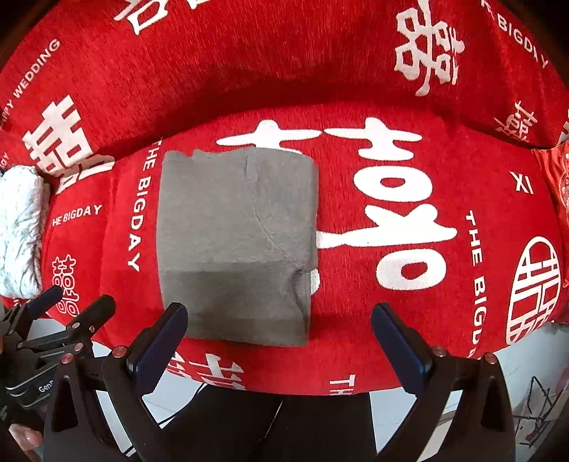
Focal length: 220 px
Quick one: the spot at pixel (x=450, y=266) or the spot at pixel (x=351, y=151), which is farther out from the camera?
the spot at pixel (x=351, y=151)
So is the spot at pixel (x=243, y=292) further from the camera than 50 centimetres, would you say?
no
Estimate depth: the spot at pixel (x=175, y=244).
28.3 centimetres
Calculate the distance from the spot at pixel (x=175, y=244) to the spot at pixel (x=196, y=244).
3.4 centimetres
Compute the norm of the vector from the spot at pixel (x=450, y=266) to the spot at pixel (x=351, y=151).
26.0 centimetres
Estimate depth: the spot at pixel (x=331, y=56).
24.3 centimetres
